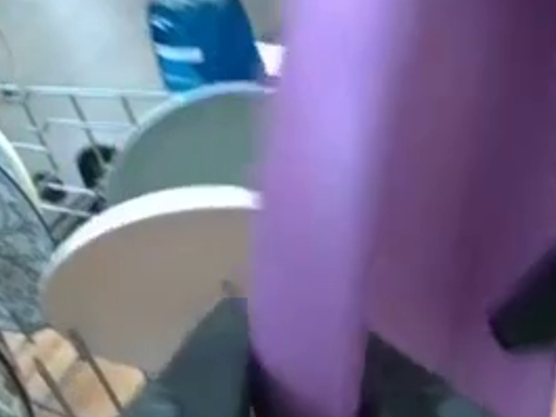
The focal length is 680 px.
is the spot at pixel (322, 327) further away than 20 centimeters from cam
no

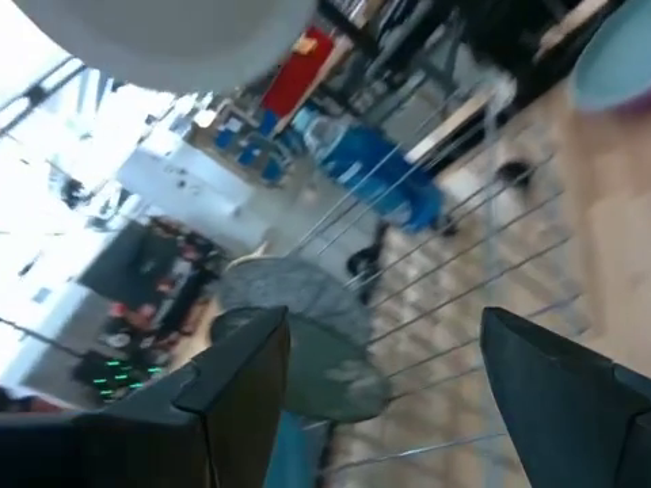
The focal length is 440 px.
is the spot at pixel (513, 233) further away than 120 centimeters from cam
no

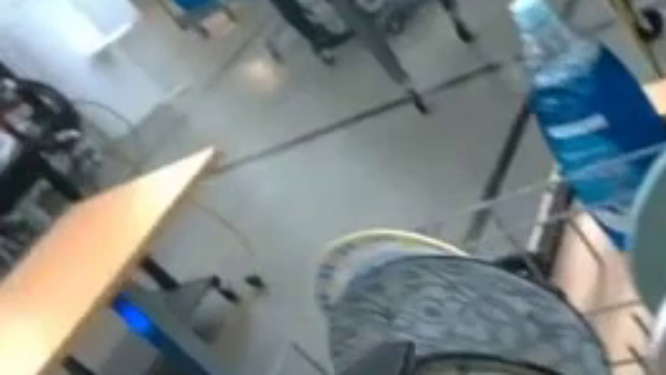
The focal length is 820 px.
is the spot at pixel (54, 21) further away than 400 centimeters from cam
yes

